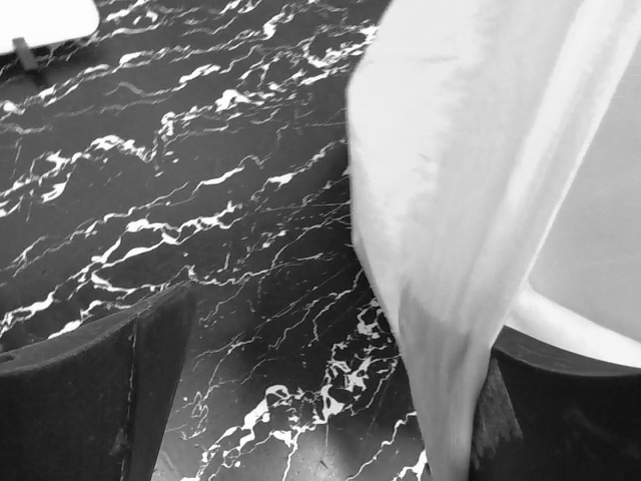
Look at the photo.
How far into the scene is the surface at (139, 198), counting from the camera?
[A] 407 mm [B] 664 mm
[A]
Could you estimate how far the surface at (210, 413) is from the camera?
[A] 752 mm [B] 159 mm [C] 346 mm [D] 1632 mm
[C]
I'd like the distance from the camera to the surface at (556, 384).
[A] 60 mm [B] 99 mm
[A]
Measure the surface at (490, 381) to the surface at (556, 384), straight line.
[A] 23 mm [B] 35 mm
[A]
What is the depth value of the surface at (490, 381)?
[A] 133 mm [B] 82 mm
[B]
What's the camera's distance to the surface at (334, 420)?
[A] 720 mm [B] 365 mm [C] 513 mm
[B]
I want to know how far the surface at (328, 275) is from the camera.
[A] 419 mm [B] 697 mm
[A]
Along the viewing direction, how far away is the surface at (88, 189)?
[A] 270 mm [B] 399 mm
[B]
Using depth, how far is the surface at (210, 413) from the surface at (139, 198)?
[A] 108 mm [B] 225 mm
[B]
